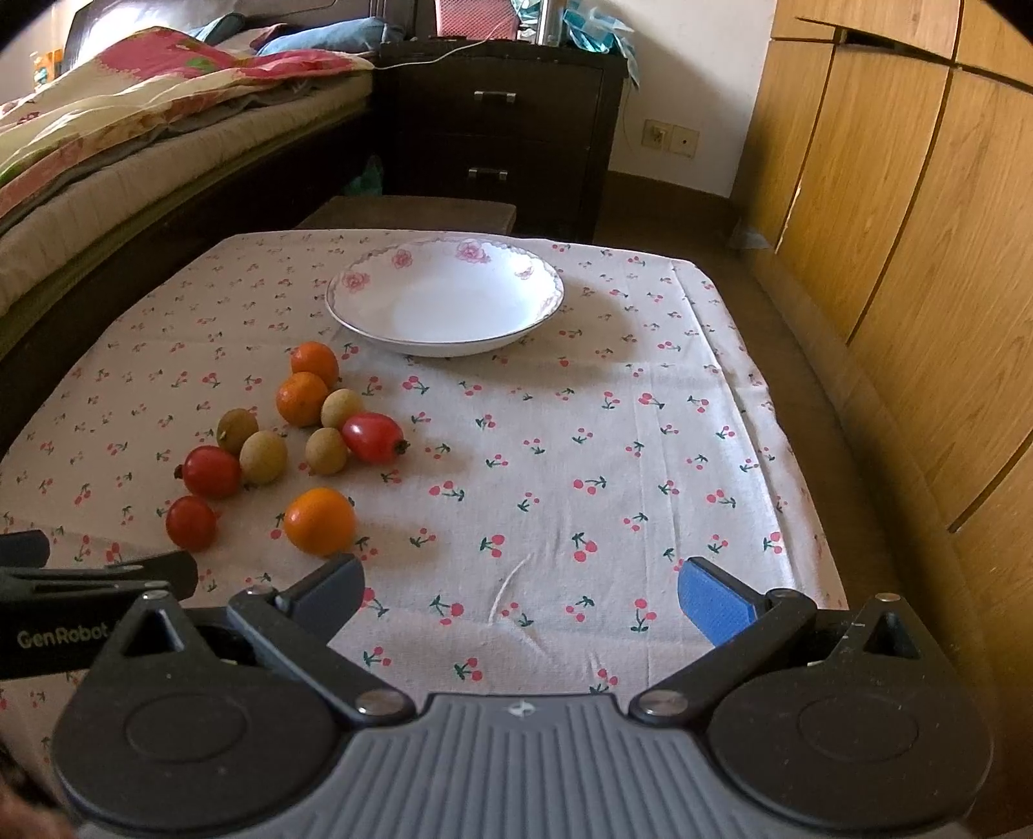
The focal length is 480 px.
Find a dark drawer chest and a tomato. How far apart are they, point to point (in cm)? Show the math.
Dark drawer chest: at (503, 121), depth ~ 90.9 cm
Tomato: at (374, 438), depth ~ 25.5 cm
Gap in the image plane ~ 73.9 cm
Depth gap = 90.9 - 25.5 = 65.4 cm
Total distance = sqrt(gap in the image plane**2 + depth gap**2) = sqrt(73.9**2 + 65.4**2) = 98.7 cm
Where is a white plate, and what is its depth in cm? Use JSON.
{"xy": [446, 295], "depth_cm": 39.3}
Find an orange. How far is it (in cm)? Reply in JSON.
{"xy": [321, 517], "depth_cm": 21.1}
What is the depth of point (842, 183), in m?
0.702
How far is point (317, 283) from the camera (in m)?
0.413
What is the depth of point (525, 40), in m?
0.831
